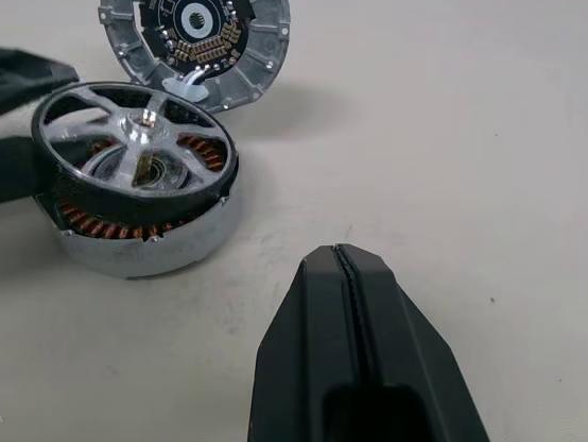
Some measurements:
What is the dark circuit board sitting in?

The dark circuit board is sitting in the round grey metal cover.

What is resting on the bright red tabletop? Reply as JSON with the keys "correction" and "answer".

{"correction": "The tabletop is pale grey or off-white, not bright red.", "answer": "A motor with a spoked top and a round part with a circuit board are resting on it."}

How far apart, point to point, are the shiny spoked rotor located at column 134, row 138 and the point located at column 195, row 27? Report lengths in m. Number only.

0.065

Which of the copper-wound housing located at column 136, row 236 and the shiny spoked rotor located at column 134, row 138 is the camera farther from?

shiny spoked rotor

Camera-to-surface at column 163, row 9 range? Report lengths in m. Number only.

0.205

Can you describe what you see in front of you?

A partly opened motor with a spoked metal top and copper windings sits on a pale, lightly marked surface, with a black gripper-like part touching it from the left. Behind it is a round grey cover holding a dark circuit board. Black gripper fingers also reach in from the bottom of the view.

How far is the point located at column 195, row 27 from me, looking through this camera? Report lengths in m. Number only.

0.208

